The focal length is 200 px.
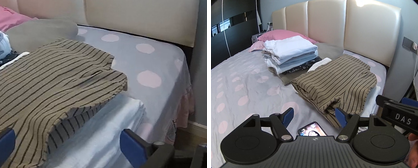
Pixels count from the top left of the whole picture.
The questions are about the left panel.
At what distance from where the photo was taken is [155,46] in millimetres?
724

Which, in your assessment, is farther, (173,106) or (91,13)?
(91,13)

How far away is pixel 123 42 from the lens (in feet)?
2.448

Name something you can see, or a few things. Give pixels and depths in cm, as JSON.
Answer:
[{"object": "striped garment", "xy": [30, 92], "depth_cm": 31.1}]

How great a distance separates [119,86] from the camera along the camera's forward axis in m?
0.369

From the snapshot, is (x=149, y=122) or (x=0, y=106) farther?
(x=149, y=122)

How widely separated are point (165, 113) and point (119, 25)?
0.458 m

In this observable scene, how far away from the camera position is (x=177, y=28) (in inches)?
28.07

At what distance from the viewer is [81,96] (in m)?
0.319

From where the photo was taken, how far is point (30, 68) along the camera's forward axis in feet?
1.177

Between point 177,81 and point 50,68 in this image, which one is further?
point 177,81

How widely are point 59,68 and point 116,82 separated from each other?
107 millimetres

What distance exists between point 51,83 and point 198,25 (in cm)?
65.7

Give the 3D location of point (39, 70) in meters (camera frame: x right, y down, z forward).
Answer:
(-0.113, -0.024, 0.355)

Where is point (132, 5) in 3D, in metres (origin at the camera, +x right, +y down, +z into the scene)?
(0.119, -0.299, 0.752)

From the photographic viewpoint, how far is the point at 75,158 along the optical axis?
10.50 inches

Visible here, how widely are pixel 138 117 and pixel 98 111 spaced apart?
9.6 centimetres

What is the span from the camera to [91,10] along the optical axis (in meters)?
0.855
